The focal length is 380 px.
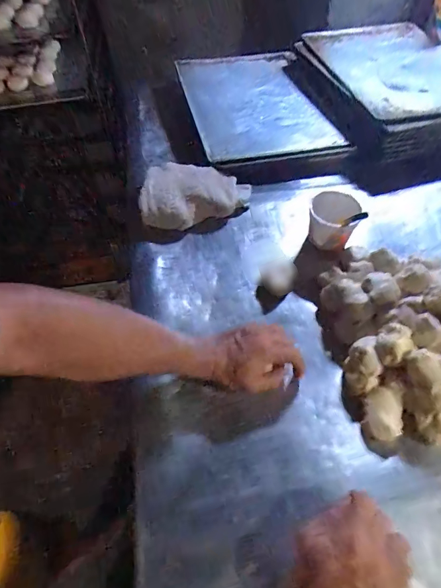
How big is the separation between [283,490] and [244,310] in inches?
11.04

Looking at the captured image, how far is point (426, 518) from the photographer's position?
0.44 metres

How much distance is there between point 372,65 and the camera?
2.964 feet

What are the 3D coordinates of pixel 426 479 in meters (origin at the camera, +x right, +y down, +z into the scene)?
(0.246, 0.222, 0.455)

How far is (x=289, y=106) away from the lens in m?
0.91

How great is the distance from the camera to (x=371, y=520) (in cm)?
37.6

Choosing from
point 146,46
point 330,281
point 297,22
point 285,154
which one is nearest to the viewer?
point 146,46

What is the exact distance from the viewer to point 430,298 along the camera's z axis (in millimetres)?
522

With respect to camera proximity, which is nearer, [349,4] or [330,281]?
[330,281]

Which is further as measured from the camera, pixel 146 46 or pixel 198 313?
pixel 198 313

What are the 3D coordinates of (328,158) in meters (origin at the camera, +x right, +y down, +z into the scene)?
(0.231, -0.291, 0.817)

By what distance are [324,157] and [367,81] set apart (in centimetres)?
22.4

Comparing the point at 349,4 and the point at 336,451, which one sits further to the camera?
the point at 349,4

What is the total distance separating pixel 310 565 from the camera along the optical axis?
0.36 m

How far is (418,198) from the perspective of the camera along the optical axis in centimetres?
77.5

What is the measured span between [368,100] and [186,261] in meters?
0.49

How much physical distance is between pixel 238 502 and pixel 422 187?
0.71 m

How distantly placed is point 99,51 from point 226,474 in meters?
0.48

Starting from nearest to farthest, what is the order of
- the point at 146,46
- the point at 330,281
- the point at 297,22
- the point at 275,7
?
the point at 146,46
the point at 330,281
the point at 275,7
the point at 297,22

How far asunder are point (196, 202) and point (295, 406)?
410mm

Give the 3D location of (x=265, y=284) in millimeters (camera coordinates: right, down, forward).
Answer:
(77, -16, 647)

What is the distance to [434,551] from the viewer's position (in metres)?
0.42

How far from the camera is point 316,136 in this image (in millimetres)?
828
